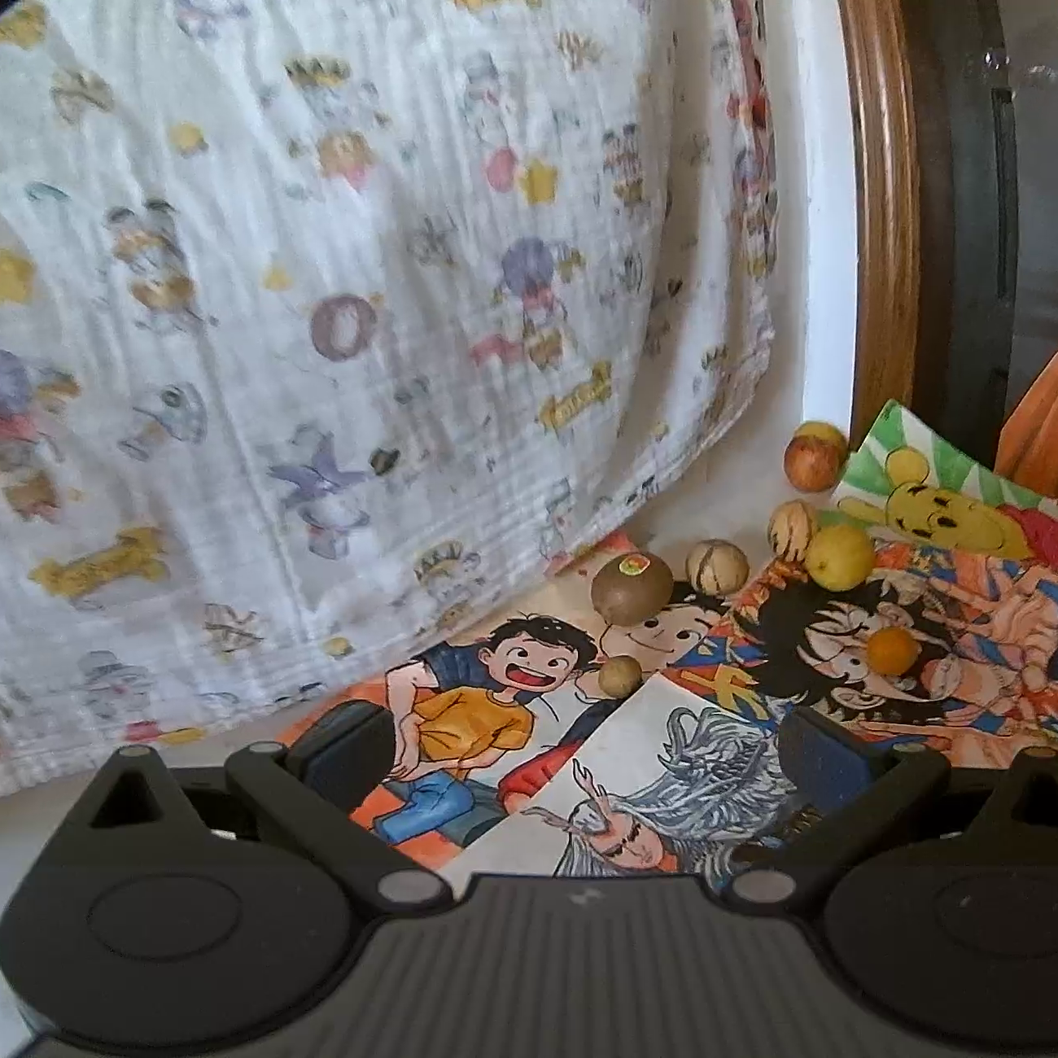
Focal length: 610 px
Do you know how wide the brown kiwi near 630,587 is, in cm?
About 6.3 cm.
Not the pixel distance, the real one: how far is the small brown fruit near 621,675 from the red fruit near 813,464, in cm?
About 37.4 cm.
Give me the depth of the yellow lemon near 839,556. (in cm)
About 45.1 cm.
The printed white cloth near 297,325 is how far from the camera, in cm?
About 25.5 cm.
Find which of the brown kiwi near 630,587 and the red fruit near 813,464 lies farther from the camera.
The red fruit.
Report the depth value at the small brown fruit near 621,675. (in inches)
About 14.7 in.
